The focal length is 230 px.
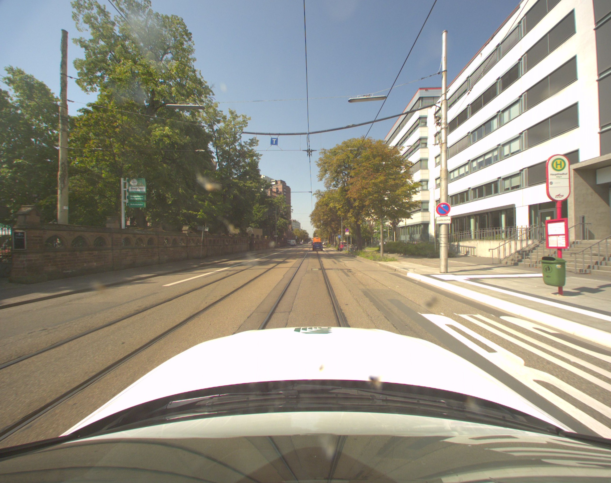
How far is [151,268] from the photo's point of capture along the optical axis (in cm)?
1363

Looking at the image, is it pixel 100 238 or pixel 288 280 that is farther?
pixel 100 238

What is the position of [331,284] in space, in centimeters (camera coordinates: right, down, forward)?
(81, 159, 840)

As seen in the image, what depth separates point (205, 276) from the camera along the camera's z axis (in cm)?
1073

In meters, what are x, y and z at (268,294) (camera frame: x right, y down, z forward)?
(-1.24, 1.63, 6.97)

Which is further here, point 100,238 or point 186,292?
point 100,238

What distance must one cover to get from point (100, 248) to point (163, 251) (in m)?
4.49

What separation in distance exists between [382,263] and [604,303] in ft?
34.4

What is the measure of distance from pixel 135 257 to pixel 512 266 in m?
20.8

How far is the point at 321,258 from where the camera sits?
21.3 meters

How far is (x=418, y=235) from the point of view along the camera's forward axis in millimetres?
34956

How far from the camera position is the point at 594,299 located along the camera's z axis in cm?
534

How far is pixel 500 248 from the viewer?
16318mm

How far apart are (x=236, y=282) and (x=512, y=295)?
865 centimetres

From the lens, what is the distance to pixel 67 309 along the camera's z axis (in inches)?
220

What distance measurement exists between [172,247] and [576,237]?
2569 cm

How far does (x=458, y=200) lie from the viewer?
96.0 ft

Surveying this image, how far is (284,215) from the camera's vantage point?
7354cm

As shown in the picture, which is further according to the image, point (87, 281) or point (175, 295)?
point (87, 281)

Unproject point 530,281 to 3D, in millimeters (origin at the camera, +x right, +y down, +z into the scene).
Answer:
(7432, 1380, 7700)

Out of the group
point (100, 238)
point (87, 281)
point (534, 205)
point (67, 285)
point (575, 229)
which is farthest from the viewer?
point (534, 205)

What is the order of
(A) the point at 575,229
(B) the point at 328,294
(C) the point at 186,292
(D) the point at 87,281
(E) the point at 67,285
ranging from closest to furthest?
1. (B) the point at 328,294
2. (C) the point at 186,292
3. (E) the point at 67,285
4. (D) the point at 87,281
5. (A) the point at 575,229

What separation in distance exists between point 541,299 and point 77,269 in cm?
1661
